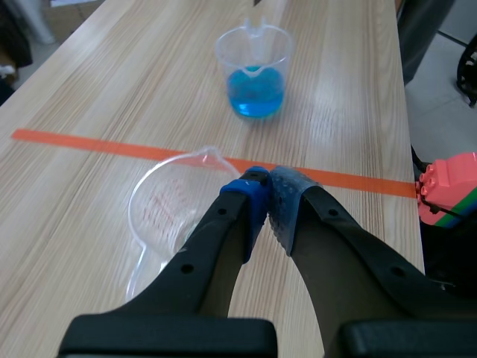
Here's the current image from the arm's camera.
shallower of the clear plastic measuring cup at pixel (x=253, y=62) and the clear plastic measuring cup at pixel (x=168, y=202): the clear plastic measuring cup at pixel (x=168, y=202)
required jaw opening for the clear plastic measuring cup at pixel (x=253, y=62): 7.9 cm
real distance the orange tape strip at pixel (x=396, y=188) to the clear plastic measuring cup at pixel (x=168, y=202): 25.3 cm
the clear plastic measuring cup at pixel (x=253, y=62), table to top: 8.5 cm
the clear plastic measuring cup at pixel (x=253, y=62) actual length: 11.3 cm
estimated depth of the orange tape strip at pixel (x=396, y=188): 32.1 cm
